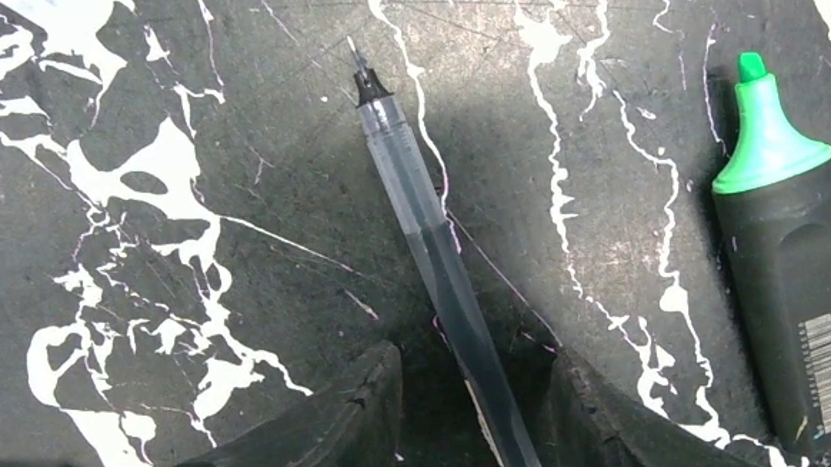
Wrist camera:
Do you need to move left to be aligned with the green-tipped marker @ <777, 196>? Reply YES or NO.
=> NO
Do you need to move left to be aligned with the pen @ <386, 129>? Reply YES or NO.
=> YES
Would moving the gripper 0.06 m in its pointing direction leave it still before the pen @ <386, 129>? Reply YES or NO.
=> NO
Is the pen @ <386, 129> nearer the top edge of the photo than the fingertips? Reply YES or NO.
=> YES
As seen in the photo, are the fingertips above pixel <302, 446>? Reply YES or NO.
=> YES
